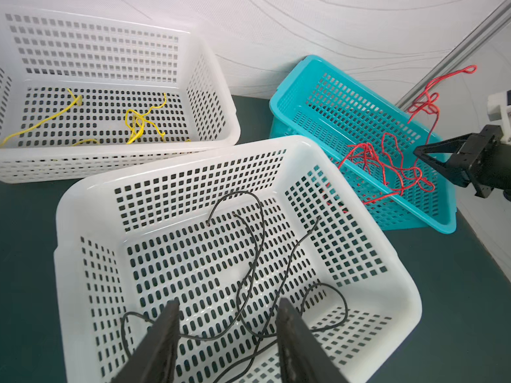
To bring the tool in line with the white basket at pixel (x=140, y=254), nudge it left.
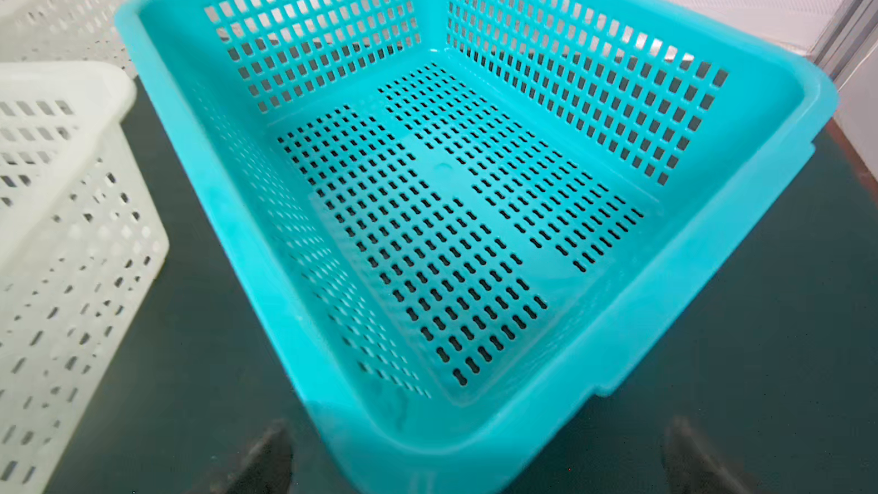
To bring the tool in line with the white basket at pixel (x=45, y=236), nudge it left.
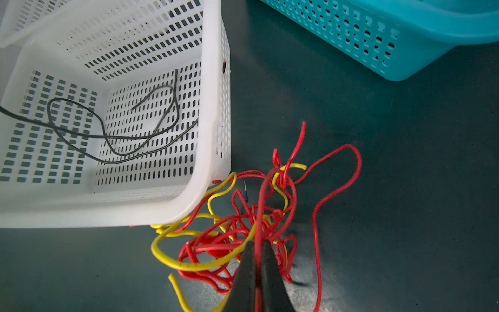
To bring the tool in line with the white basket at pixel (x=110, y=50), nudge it left.
